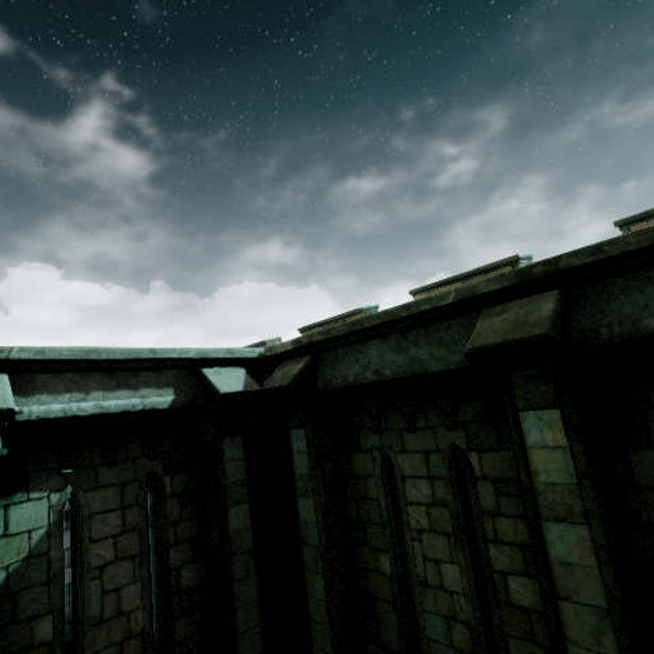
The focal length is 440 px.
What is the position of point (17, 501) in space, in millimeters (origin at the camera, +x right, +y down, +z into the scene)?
(-3450, 1945, 4677)

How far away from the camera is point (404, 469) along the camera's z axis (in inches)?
216

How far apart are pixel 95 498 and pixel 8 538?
93 centimetres

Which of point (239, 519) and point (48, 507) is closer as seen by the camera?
point (48, 507)

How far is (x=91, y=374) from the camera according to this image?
17.4 ft

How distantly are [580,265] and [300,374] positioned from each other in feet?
11.3

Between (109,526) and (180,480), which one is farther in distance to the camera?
(180,480)

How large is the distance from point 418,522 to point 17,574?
4494 mm

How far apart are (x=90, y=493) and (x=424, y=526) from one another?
402 cm

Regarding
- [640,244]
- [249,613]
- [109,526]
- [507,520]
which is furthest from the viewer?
[249,613]

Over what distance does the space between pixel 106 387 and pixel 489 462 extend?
14.9 ft

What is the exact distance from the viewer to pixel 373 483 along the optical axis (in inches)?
230

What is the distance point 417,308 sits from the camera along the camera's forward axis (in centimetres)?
501

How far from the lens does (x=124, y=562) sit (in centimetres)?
530

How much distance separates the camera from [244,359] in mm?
6805

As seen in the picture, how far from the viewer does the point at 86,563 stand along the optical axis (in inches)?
197

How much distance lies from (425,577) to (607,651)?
6.55 feet

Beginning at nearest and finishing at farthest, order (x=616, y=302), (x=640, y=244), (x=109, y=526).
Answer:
(x=640, y=244) < (x=616, y=302) < (x=109, y=526)

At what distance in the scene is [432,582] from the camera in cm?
518

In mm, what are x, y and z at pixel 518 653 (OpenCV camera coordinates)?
(1847, 3193, 4495)

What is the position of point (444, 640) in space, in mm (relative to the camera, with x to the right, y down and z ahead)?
(1287, 3486, 5039)

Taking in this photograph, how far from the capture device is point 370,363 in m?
5.66

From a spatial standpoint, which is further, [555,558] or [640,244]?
[555,558]
